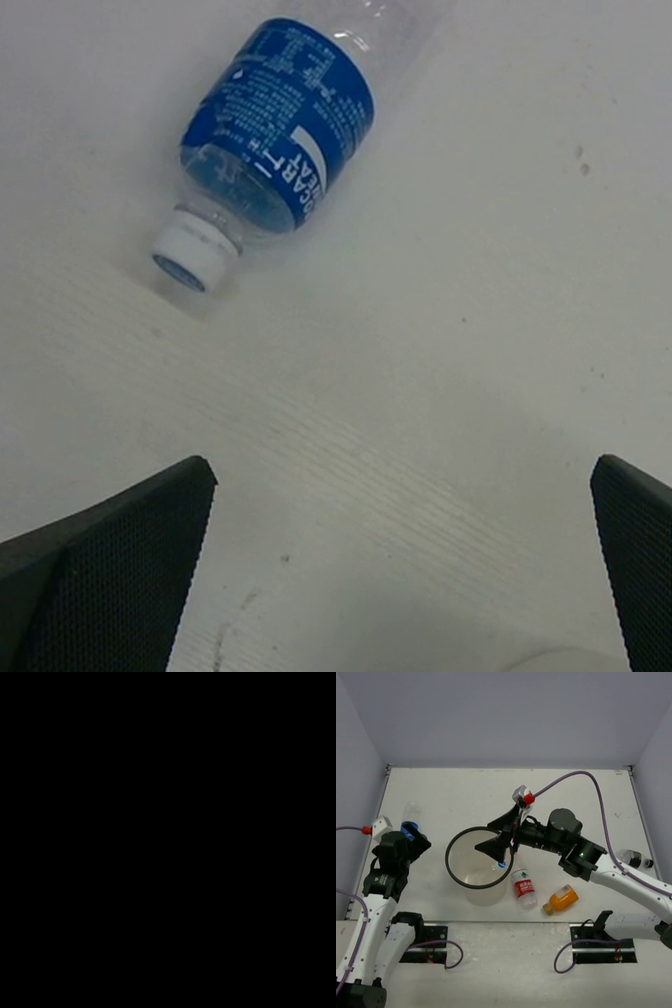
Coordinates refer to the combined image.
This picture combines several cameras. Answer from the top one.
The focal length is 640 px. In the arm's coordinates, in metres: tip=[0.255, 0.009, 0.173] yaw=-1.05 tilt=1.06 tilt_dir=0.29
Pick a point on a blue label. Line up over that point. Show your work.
Blue label: at (279, 124)
Where the gripper would land: (271, 507)
Offset right in the picture ≈ -0.016 m
Offset up in the picture ≈ 0.150 m
Picture right, in the arm's axes = (cos(yaw), sin(yaw)) = (cos(-1.05), sin(-1.05)) = (0.498, -0.867)
Picture up, in the arm's axes = (-sin(yaw), cos(yaw)) = (0.867, 0.498)
Move = offset right · picture right + offset up · picture up = -0.016 · (0.498, -0.867) + 0.150 · (0.867, 0.498) = (0.122, 0.089) m
Goal = tip + move = (0.255, 0.009) + (0.122, 0.089) = (0.377, 0.098) m
Distance to move = √(0.122² + 0.089²) = 0.151 m
Already lined up (within 0.02 m)? 0.151 ≥ 0.02, so no
